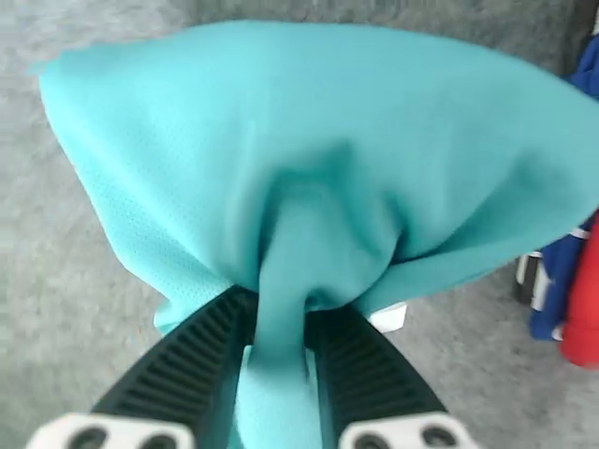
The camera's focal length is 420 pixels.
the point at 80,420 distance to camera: 7.4 cm.
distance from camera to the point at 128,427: 7.4 cm.
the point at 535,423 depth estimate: 23.6 cm.
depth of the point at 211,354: 9.8 cm.
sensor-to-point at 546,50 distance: 17.2 cm.
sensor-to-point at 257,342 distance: 12.0 cm.
